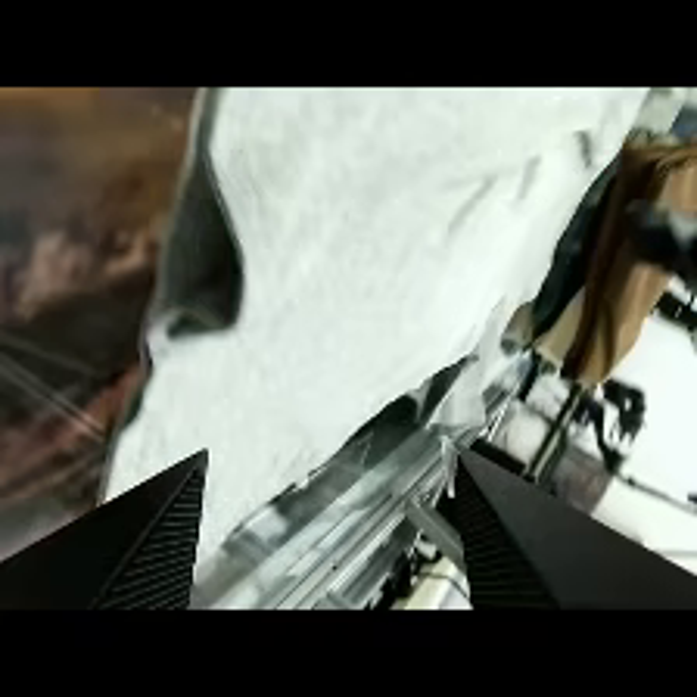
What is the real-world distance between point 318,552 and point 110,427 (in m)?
0.377

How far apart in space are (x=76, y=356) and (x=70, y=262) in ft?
0.110

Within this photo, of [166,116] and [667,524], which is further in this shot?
[667,524]

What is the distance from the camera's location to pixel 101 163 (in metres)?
0.190

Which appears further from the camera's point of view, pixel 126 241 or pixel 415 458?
pixel 415 458

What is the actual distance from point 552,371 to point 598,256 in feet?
0.687

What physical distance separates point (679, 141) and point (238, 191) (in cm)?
85.5

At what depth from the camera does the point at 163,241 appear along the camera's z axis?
22.7cm

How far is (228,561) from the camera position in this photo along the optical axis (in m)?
0.445

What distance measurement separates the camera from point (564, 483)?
3.187 metres

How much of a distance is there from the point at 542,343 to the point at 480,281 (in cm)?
47.4

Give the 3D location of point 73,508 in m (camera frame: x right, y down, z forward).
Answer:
(-0.089, 0.052, 0.263)

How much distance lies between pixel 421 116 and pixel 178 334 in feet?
0.514

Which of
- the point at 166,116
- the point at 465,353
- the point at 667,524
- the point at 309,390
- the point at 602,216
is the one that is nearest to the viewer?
the point at 166,116

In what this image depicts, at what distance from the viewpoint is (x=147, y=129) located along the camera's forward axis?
7.76 inches

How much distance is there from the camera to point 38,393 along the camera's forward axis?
0.216 m

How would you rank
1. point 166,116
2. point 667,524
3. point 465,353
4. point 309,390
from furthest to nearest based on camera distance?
point 667,524 > point 465,353 > point 309,390 > point 166,116

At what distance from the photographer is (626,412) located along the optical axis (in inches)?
108.67

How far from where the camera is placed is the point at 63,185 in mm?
184

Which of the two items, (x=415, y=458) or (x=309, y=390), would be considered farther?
(x=415, y=458)

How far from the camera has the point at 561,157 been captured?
596mm

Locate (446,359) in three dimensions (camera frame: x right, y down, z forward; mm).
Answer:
(101, -1, 620)

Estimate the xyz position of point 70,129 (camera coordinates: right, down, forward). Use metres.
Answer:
(-0.060, -0.055, 0.176)
